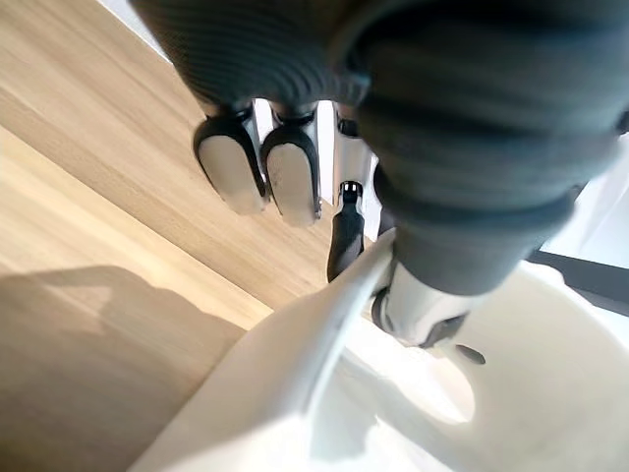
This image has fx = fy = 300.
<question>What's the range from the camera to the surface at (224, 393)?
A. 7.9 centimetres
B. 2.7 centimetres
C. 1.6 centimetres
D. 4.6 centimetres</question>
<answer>A</answer>
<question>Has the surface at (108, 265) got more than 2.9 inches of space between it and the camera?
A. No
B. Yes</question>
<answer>B</answer>
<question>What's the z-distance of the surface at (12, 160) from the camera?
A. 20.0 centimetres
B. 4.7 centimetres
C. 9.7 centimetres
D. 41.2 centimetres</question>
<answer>C</answer>
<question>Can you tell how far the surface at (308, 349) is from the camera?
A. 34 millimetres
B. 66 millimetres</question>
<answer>B</answer>
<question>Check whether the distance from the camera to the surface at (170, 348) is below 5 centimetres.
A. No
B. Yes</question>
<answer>A</answer>
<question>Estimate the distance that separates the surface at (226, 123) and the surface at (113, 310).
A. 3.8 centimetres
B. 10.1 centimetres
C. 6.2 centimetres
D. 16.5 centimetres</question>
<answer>C</answer>
